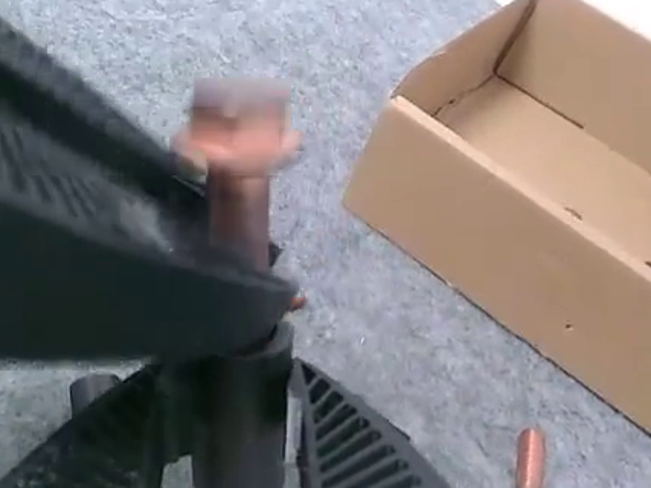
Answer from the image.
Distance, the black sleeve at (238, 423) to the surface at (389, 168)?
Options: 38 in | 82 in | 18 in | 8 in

8 in

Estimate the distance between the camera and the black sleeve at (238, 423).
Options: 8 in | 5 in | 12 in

5 in

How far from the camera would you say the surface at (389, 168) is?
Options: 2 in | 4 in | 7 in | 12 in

12 in

